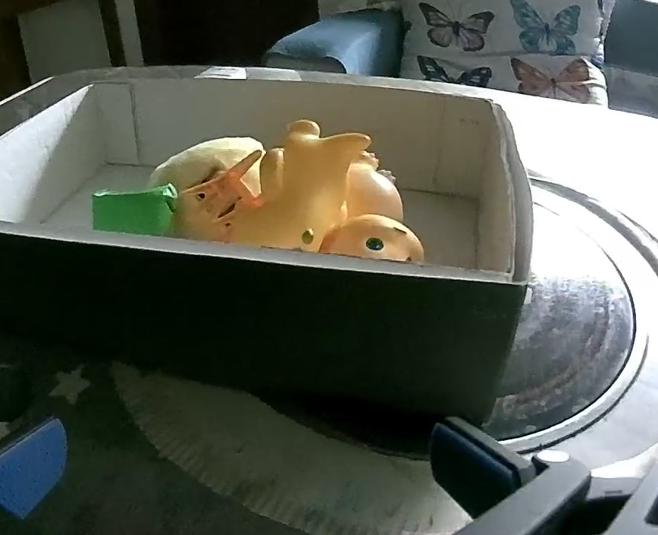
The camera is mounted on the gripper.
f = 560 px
Can you measure the spot at pixel (x=446, y=122) to the round turntable at (x=590, y=344)? No need to be exact.
~0.16 m
What is the direct line distance between the spot at pixel (x=440, y=448) and the spot at pixel (x=353, y=479)? No need to be exact.
~0.08 m
What is the depth value of the spot at pixel (x=288, y=506)? No need to be exact.
~0.18 m
The spot at pixel (x=446, y=122) and the spot at pixel (x=440, y=448): which is further from the camera?
the spot at pixel (x=446, y=122)
How far is the round turntable at (x=590, y=344) from me, looking through this camera? No need to be exact.
~0.25 m
Distance to the spot at pixel (x=353, y=479) exceeds distance to the spot at pixel (x=568, y=474) by how much? No need to be exact.
~0.10 m
